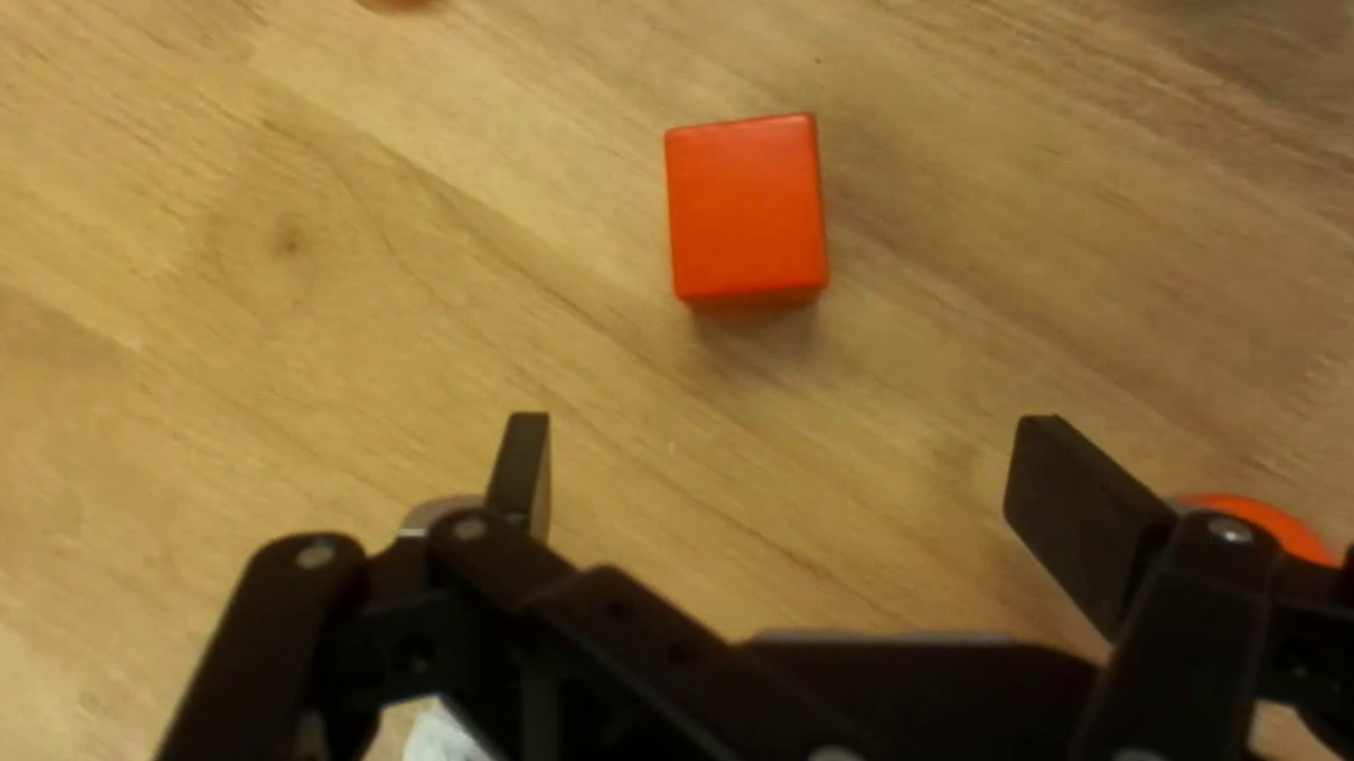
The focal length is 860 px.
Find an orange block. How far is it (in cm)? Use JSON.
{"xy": [740, 165], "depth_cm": 15.6}
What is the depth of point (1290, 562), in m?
0.12
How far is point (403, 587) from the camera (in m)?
0.11
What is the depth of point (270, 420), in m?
0.20
